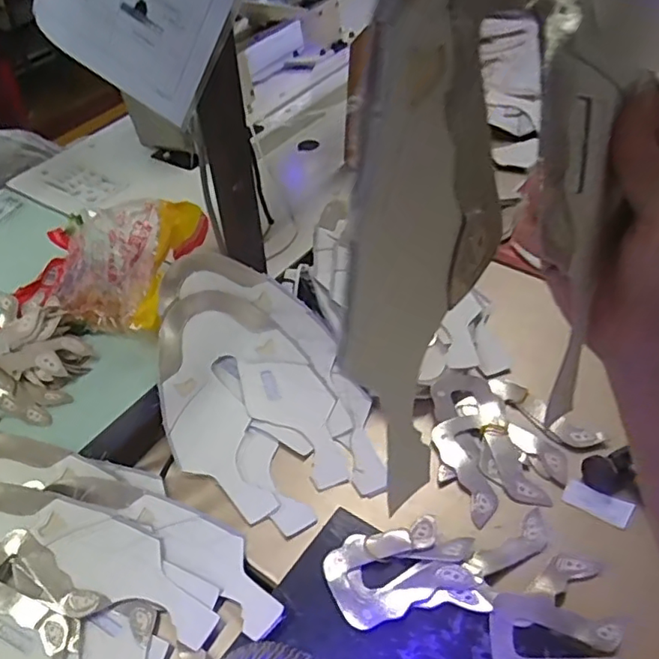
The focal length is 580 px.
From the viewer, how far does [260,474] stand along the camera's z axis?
54.0 centimetres

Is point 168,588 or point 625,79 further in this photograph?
point 168,588

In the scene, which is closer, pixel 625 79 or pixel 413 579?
pixel 625 79

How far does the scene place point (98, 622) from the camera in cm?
43.7

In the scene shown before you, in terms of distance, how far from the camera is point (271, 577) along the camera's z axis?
18.60 inches

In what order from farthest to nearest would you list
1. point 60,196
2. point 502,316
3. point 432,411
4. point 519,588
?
point 60,196 > point 502,316 > point 432,411 > point 519,588

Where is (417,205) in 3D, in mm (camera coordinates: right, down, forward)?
(30, -42, 220)

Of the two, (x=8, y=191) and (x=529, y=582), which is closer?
(x=529, y=582)

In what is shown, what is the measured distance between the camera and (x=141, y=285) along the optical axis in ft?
2.040

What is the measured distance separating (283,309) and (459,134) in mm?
410

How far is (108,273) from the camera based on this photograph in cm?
67.2

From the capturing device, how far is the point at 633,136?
0.889 feet

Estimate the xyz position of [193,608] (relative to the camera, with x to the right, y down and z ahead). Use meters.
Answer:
(-0.112, 0.232, 0.444)

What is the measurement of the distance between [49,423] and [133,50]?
1.171 ft

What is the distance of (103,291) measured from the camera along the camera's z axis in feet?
2.170

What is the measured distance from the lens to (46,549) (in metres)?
0.455

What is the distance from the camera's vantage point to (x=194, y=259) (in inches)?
23.95

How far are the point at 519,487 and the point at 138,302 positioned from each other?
1.388 ft

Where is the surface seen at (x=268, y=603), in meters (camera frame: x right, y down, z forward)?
(-0.048, 0.215, 0.424)

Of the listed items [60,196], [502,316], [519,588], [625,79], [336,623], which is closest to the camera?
[625,79]

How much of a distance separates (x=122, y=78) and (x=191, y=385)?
28.3cm

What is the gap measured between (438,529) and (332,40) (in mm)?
984

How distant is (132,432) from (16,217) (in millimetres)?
494
